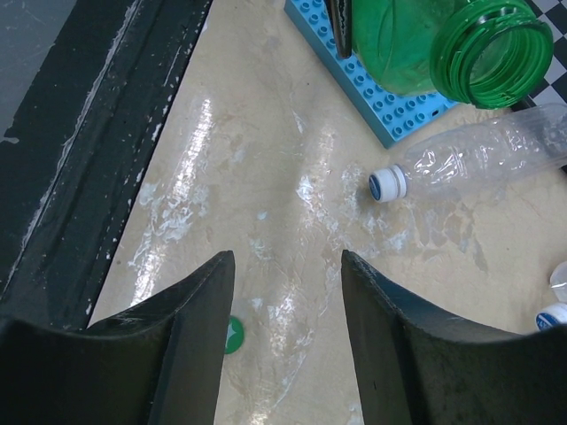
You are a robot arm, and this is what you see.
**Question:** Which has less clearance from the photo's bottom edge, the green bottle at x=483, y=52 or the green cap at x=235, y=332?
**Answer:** the green cap

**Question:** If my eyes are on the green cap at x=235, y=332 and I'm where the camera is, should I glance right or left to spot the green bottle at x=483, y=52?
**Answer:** right

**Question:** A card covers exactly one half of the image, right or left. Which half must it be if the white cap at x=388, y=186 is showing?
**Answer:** left

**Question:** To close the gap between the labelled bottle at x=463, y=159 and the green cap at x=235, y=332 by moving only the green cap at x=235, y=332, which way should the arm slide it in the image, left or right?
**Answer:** right

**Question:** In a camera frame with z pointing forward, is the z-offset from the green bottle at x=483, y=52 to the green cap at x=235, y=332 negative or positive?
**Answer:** positive

